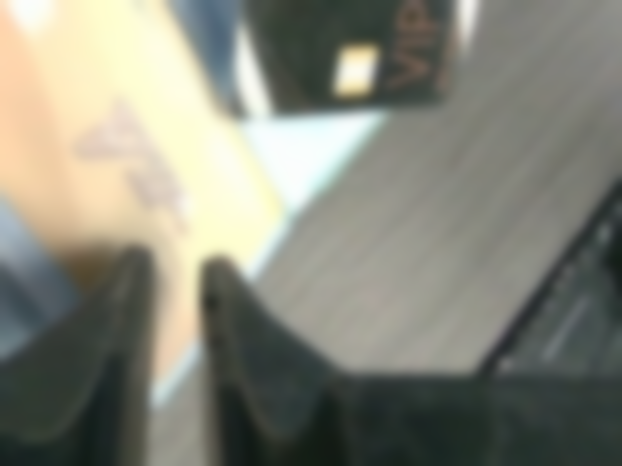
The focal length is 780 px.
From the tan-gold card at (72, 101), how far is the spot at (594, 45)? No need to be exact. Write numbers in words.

twenty-five centimetres

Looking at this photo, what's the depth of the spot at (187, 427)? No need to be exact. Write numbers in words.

nineteen centimetres

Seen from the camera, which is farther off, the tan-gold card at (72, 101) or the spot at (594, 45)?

the spot at (594, 45)

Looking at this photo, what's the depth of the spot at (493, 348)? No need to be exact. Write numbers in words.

twenty-nine centimetres

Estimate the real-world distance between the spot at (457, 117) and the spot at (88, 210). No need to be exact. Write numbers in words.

fifteen centimetres

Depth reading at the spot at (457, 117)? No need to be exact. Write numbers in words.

twenty-six centimetres

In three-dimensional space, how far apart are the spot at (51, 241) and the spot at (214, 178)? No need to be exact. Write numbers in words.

four centimetres

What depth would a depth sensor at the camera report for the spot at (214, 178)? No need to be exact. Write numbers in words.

sixteen centimetres

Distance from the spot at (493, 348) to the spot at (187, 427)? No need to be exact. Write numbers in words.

fourteen centimetres

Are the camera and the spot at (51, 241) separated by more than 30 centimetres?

no

